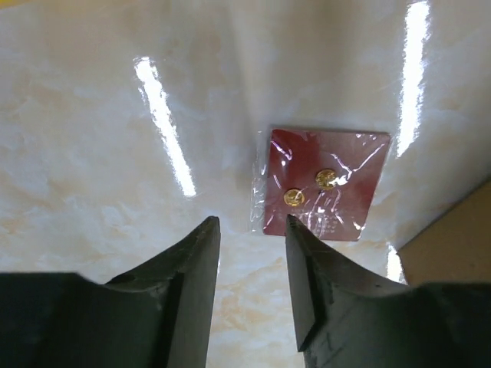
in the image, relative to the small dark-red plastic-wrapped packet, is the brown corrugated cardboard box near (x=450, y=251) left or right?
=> right
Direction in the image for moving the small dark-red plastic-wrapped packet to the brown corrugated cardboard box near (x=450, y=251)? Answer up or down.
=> down
